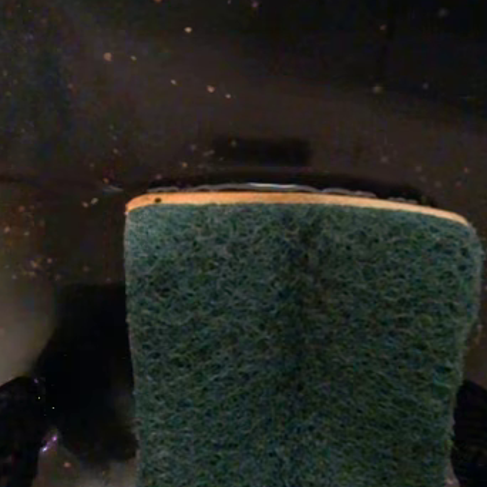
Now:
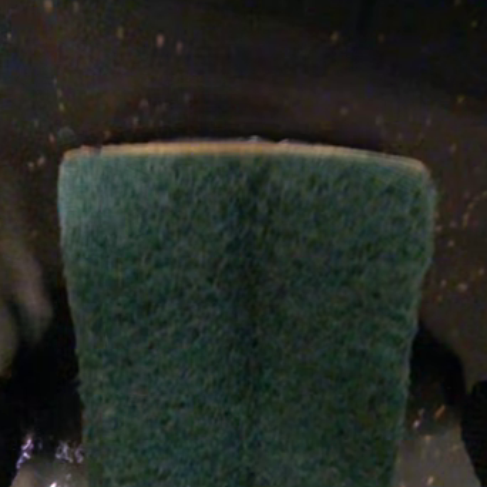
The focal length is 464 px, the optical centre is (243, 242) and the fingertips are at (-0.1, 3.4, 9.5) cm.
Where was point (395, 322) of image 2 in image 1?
[440, 374]
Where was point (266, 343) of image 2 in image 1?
[312, 389]
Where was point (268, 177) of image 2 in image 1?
[320, 230]
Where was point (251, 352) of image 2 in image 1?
[296, 396]
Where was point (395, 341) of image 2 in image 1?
[440, 392]
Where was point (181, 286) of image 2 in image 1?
[235, 333]
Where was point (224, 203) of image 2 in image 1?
[277, 255]
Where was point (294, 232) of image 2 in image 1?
[343, 284]
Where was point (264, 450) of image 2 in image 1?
out of view
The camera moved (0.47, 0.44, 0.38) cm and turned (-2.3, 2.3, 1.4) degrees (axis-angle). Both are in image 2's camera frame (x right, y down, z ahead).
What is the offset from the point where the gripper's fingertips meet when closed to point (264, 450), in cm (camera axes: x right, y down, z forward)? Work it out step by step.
In image 1: out of view, so can't triangulate
Depth by eye ≈ 8.6 cm
Right of the camera = (x - centre x) · depth / focal length = (264 - 243) · 8.6 / 464 = 0.4 cm
Down from the camera = (y - centre y) · depth / focal length = (450 - 242) · 8.6 / 464 = 3.9 cm
Offset = (right, down, depth) - fingertips = (0.4, 3.9, 8.6) - (-0.1, 3.4, 9.5) = (0.5, 0.5, -0.9) cm
If I closed now, would that point be between the fingertips? yes
